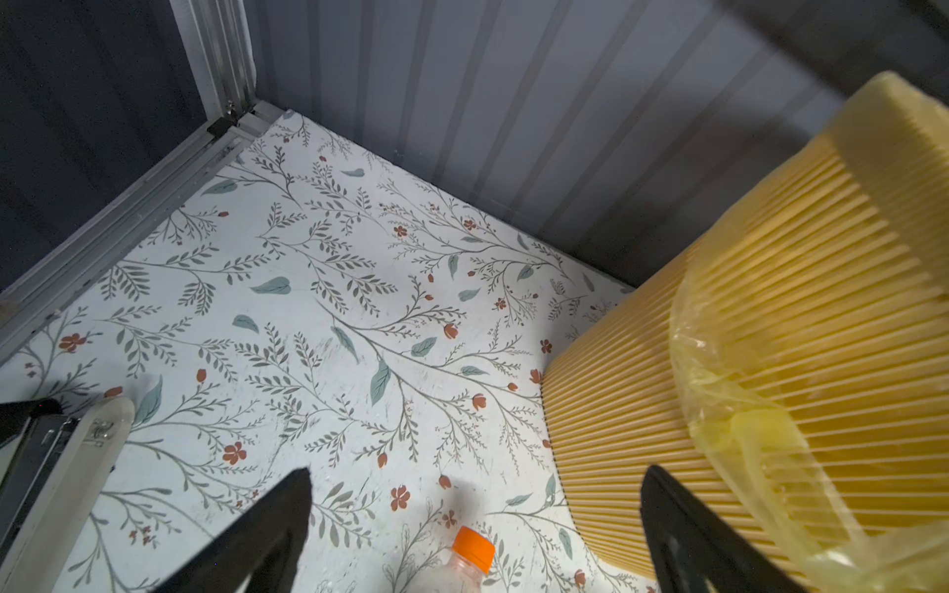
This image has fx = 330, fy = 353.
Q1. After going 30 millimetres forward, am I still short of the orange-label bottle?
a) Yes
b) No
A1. a

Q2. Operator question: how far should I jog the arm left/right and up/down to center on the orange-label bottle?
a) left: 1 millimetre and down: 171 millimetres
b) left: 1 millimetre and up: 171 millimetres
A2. a

